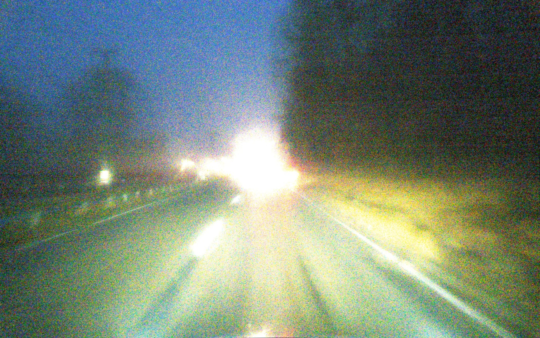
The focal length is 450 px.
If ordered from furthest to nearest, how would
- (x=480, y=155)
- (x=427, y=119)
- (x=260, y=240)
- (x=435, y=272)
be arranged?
(x=427, y=119), (x=480, y=155), (x=260, y=240), (x=435, y=272)

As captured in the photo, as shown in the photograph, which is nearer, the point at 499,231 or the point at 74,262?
the point at 74,262

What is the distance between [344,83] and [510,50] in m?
19.0

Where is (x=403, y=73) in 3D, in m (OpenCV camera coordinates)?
(7.21, -4.93, 25.35)

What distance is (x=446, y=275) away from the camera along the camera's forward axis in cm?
673

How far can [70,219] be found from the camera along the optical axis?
13.1 meters

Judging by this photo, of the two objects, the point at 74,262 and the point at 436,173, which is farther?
the point at 436,173

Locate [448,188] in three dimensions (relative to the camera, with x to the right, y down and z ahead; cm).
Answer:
(587, 72, 1533)

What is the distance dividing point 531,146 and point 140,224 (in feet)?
34.7

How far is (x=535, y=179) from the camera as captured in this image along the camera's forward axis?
439 inches

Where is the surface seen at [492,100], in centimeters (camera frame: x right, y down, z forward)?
(696, -199, 1448)

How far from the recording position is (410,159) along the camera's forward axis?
22490 millimetres

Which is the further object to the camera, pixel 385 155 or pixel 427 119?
pixel 385 155

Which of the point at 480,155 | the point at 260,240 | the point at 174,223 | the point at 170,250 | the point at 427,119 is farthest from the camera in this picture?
the point at 427,119

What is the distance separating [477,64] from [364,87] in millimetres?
7551

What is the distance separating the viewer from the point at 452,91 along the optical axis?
60.3 feet

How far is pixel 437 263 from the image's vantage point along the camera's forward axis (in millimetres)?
7198

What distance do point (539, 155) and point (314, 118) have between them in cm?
3681

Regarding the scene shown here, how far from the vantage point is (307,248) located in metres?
8.82

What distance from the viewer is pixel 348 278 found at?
6.52m

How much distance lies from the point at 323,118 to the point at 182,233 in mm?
36808

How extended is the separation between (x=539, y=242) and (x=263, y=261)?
14.7 feet

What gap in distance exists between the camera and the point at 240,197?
76.6 ft
